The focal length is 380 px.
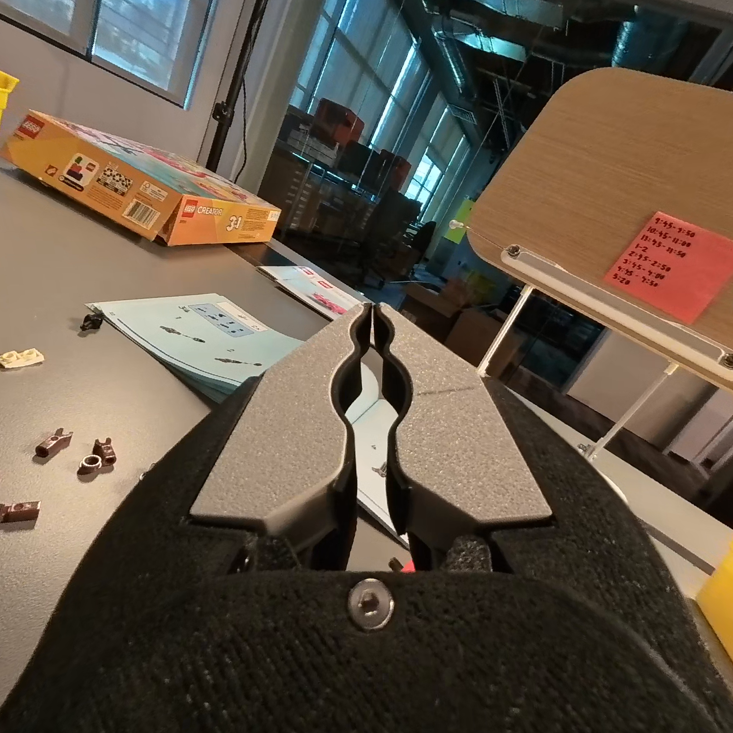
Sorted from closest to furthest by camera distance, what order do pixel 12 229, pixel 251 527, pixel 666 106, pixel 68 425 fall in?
pixel 251 527
pixel 68 425
pixel 12 229
pixel 666 106

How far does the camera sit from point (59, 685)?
5.0cm

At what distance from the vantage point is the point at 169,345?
0.27 m

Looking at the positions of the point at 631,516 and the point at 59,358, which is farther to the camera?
the point at 59,358

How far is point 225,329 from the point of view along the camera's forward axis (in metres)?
0.32

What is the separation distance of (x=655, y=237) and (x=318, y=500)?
1.319ft

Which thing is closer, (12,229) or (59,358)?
(59,358)

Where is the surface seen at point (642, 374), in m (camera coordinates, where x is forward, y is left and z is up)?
(3.434, -2.508, -0.061)

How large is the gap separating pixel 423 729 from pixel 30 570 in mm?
149

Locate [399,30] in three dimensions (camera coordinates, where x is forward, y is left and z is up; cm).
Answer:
(442.0, -40.0, 416.9)

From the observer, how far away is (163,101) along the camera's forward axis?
278.9 centimetres

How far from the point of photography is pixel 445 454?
0.251 feet

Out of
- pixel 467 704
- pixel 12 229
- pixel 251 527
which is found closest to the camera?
pixel 467 704

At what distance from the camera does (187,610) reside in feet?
0.17

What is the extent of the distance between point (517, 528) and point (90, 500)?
167 mm

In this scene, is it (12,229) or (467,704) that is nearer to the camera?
(467,704)

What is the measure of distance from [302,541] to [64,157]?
50.6 cm

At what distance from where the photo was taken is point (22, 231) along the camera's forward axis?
309 millimetres

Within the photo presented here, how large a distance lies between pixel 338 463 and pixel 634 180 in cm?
42.2

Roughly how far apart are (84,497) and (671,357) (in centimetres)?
40.1

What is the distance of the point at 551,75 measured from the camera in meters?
4.05

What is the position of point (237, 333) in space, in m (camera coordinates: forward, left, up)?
(0.324, 0.110, 0.029)

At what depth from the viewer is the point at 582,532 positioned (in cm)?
6.3
